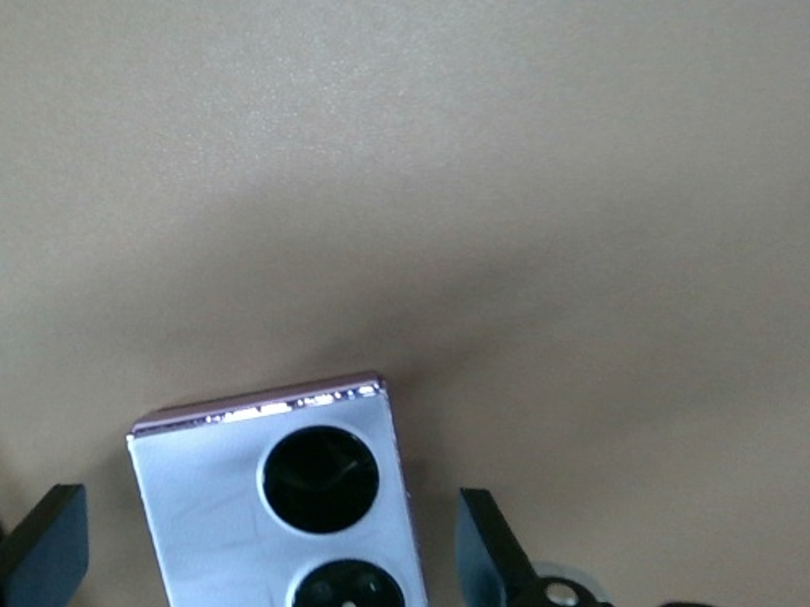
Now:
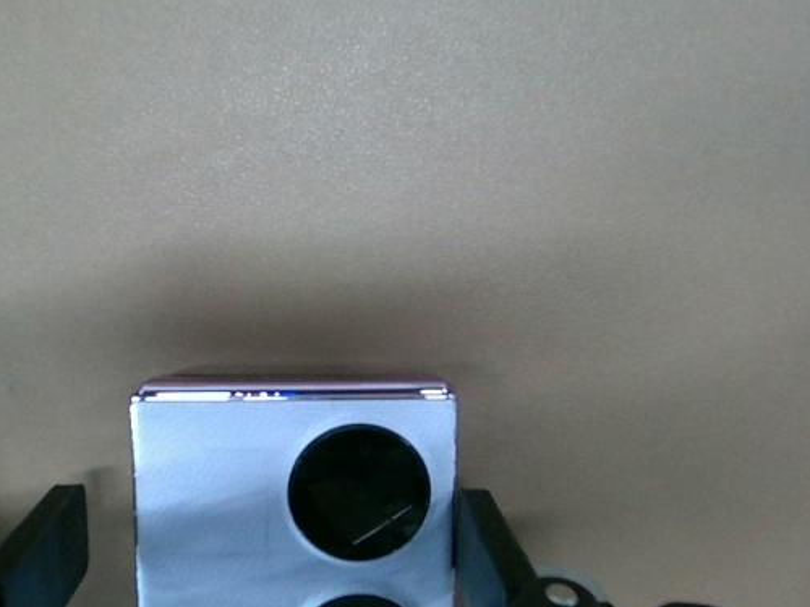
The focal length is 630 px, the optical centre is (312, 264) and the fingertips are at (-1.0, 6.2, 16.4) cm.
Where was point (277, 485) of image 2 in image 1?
[254, 484]
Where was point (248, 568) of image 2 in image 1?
[246, 553]
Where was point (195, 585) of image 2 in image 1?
[207, 573]
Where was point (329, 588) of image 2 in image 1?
[313, 558]
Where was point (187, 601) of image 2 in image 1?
[203, 586]
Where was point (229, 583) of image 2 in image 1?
[233, 567]
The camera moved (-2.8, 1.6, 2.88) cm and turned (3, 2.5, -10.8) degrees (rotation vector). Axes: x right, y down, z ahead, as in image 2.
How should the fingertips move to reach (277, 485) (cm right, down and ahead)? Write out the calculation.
Same point in image 1: (254, 484)
Lens distortion: small
Corrected for the turn = (254, 484) rotated by (-3, -2.5, 10.8) degrees = (180, 505)
Shift in x = 180 − 277 = -97 px
Pixels from centre = 180 − 312 = -132 px
Depth = (focal length × move right − pixels from centre × move ahead) / shift = (630 × (-2.8) − (-132) × 2.88) / (-97) = (-1764 − (-380.16)) / (-97) = -1383.84 / (-97) = 14.3 cm
Right of the camera = (x − centre x) × depth / focal length = (277 − 312) × 14.3 / 630 = -0.8 cm
Down from the camera = (y − centre y) × depth / focal length = (485 − 264) × 14.3 / 630 = 5.0 cm
From the fingertips = (right, down, depth) − fingertips = (-0.8, 5.0, 14.3) − (-1.0, 6.2, 16.4) = (0.2, -1.2, -2.1) cm
Between the fingers? maybe
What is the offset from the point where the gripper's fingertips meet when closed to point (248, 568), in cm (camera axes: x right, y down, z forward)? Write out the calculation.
Same point in image 1: (246, 553)
Lens distortion: small
Corrected for the turn = (246, 553) rotated by (-3, -2.5, 10.8) degrees = (158, 575)
Shift in x = 158 − 248 = -90 px
Pixels from centre = 158 − 312 = -154 px
Depth = (focal length × move right − pixels from centre × move ahead) / shift = (630 × (-2.8) − (-154) × 2.88) / (-90) = (-1764 − (-443.52)) / (-90) = -1320.48 / (-90) = 14.7 cm
Right of the camera = (x − centre x) × depth / focal length = (248 − 312) × 14.7 / 630 = -1.5 cm
Down from the camera = (y − centre y) × depth / focal length = (568 − 264) × 14.7 / 630 = 7.1 cm
From the fingertips = (right, down, depth) − fingertips = (-1.5, 7.1, 14.7) − (-1.0, 6.2, 16.4) = (-0.5, 0.9, -1.7) cm
Between the fingers? yes
